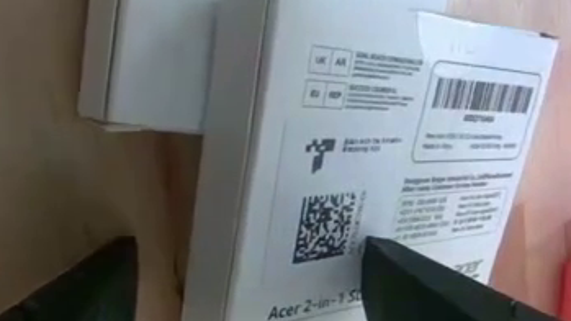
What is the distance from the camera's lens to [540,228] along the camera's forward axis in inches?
7.97

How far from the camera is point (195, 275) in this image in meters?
0.095

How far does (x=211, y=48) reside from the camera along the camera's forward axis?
0.298ft

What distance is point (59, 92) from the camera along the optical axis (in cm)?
8.7

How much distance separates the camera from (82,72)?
0.087 meters

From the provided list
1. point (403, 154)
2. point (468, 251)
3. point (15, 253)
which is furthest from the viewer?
point (468, 251)

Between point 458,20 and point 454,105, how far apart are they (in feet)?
0.055

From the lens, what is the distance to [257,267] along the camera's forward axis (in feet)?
0.300

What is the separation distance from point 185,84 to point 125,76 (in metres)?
0.011

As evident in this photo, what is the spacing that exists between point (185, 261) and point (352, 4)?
58 millimetres

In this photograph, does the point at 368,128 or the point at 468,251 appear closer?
the point at 368,128

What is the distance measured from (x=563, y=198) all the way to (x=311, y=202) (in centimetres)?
15.1

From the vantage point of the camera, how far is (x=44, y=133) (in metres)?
0.086

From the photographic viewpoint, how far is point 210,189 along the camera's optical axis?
0.091 m

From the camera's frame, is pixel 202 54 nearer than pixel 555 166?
Yes

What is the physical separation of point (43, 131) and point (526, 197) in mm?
164

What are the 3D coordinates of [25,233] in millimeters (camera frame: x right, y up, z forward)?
(-44, -12, 85)

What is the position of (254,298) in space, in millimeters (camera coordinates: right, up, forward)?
(-6, -24, 93)

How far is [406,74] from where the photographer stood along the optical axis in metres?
0.103

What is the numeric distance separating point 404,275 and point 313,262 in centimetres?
1.7

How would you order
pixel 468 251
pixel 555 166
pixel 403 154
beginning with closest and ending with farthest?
1. pixel 403 154
2. pixel 468 251
3. pixel 555 166

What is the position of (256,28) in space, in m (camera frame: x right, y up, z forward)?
(-0.005, 0.020, 0.083)

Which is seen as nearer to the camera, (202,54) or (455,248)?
(202,54)
